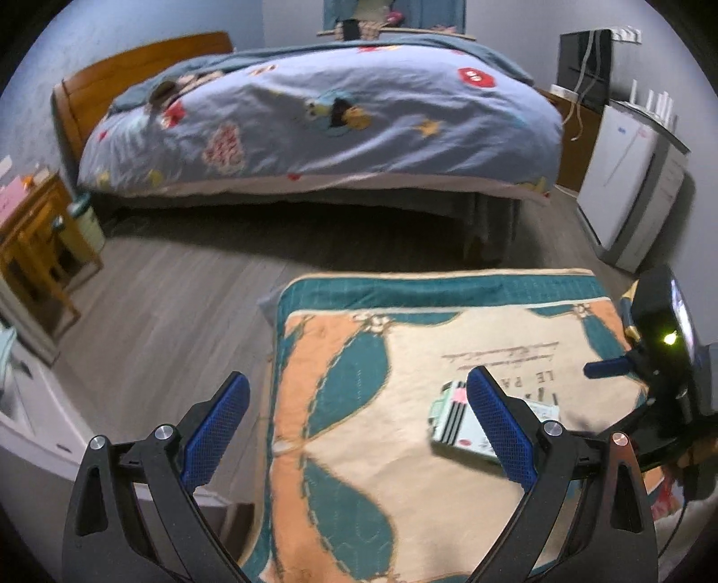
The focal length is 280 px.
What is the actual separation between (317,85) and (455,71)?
1.005 ft

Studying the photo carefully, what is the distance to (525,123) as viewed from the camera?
14.43 inches

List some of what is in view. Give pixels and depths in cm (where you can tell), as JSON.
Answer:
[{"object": "box", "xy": [457, 421], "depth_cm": 22.9}, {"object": "rug", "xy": [359, 449], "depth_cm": 23.4}, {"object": "wooden side table", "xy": [35, 252]}, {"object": "blue patterned quilt", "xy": [322, 112], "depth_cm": 50.8}, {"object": "white appliance", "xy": [628, 188]}]

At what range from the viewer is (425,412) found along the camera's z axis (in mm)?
257

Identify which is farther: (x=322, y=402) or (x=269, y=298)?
(x=269, y=298)

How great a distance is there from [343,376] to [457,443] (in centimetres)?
13.6

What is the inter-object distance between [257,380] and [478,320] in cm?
43.5

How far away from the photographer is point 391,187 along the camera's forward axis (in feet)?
1.812

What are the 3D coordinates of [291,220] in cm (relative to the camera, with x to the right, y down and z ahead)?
(-22.4, -25.3, 87.6)

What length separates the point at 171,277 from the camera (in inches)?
28.83

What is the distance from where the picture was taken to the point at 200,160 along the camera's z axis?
64.1 centimetres

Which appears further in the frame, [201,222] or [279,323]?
[201,222]

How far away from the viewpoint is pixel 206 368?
0.536m

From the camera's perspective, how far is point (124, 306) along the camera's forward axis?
0.661 metres

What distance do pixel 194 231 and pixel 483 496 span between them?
110.0 cm

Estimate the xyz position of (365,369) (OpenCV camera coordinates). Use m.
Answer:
(0.007, 0.079, 0.292)

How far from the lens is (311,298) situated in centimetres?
35.3

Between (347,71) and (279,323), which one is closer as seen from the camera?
(279,323)
